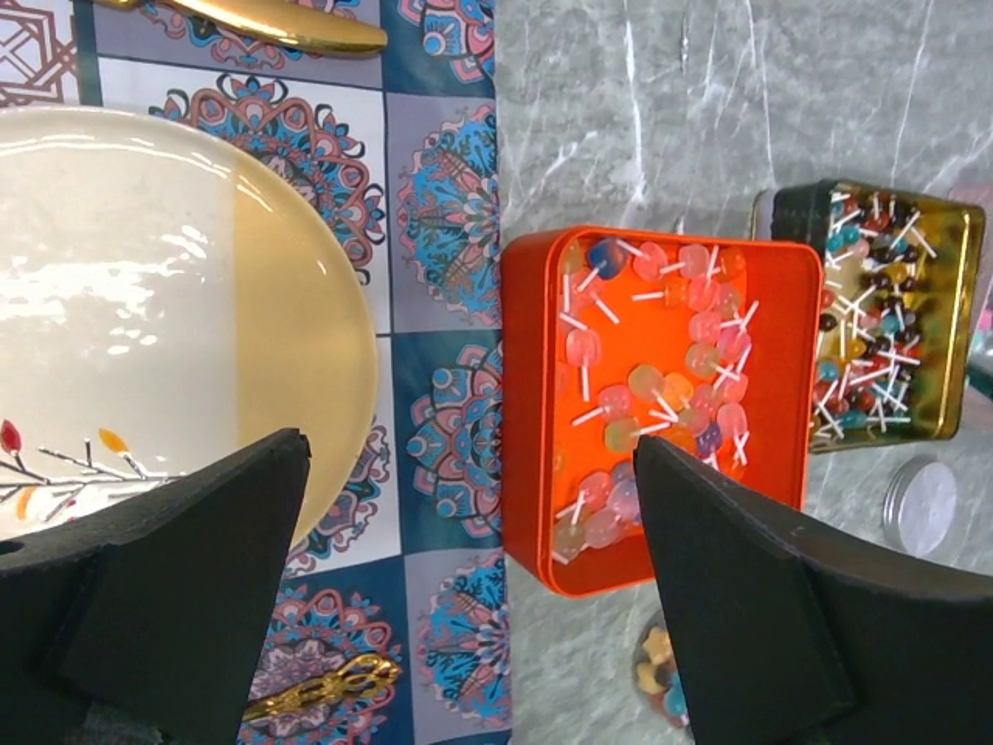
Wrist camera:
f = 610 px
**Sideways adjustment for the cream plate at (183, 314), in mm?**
It's 127 millimeters to the left.

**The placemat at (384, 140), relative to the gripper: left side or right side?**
Pretty sure it's left.

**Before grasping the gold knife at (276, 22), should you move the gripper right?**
no

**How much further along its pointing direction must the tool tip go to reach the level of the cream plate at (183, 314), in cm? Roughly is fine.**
10 centimeters or so.

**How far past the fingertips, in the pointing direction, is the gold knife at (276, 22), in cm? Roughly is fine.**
About 20 centimeters along the axis.

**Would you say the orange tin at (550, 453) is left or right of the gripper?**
The orange tin at (550, 453)? right.

